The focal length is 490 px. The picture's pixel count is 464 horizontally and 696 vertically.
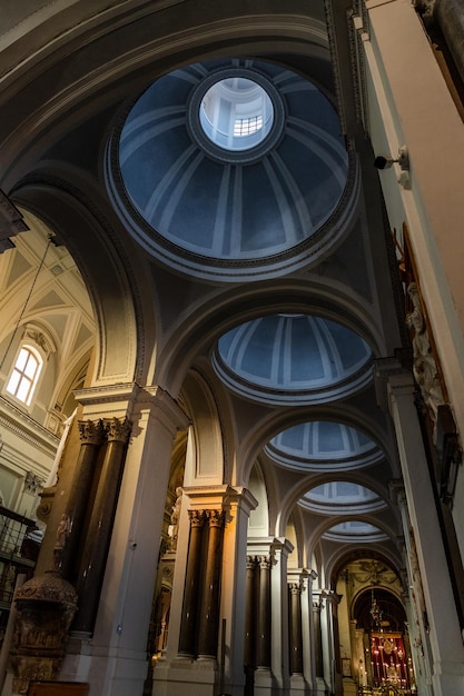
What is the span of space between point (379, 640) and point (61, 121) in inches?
1205

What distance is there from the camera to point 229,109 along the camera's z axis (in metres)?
11.1

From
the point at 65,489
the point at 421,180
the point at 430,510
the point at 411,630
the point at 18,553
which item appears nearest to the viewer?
the point at 421,180

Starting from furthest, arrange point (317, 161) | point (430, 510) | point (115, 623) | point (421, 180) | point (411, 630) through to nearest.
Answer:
point (411, 630) > point (317, 161) > point (115, 623) > point (430, 510) > point (421, 180)

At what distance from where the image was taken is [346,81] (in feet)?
13.1

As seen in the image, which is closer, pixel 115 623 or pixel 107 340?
pixel 115 623

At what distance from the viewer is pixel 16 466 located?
12.3 metres

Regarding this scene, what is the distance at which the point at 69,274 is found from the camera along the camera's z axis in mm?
11344

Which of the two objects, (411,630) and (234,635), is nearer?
(234,635)

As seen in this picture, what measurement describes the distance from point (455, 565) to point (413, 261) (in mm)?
3785

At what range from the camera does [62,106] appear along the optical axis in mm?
5191

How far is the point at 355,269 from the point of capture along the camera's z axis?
27.9ft

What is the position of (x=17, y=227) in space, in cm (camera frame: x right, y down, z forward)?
(-220, -124, 500)

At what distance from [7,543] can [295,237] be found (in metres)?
9.60

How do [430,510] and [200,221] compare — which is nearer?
[430,510]

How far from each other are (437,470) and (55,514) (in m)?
6.53

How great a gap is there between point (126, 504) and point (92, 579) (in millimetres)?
1106

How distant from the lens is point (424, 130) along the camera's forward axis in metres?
2.27

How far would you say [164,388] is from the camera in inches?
338

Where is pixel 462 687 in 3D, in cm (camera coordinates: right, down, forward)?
(192, 283, 407)

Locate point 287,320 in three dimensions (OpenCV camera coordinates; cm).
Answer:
(163, -80, 1428)

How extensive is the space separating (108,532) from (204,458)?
487cm

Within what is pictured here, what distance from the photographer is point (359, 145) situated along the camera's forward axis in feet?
19.3
